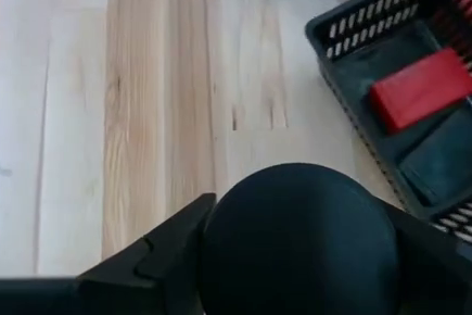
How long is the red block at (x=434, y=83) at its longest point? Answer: 6.4 centimeters
